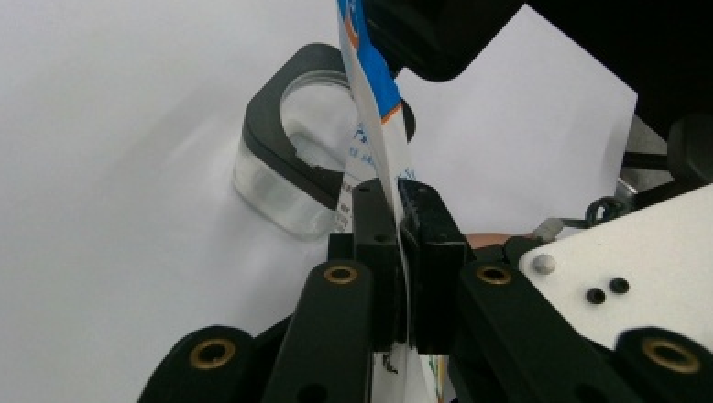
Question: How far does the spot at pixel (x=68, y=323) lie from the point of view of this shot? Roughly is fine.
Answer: 8 inches.

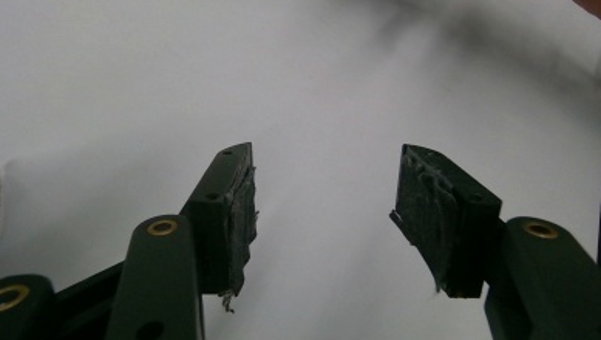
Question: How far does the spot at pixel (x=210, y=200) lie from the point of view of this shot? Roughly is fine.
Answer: 3 inches.

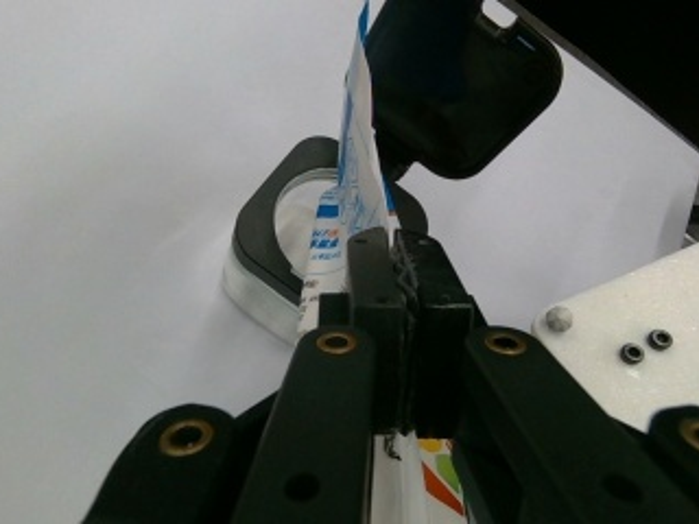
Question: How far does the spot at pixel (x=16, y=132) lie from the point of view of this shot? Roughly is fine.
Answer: 10 inches.

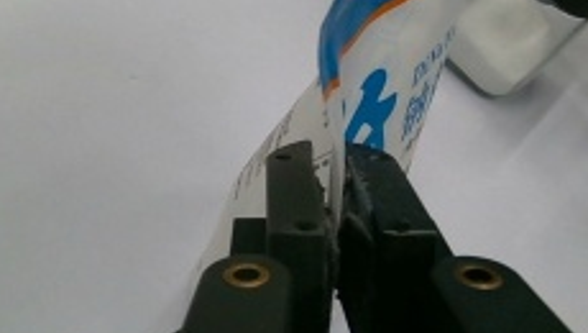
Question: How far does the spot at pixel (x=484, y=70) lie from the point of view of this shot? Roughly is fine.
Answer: 12 inches.

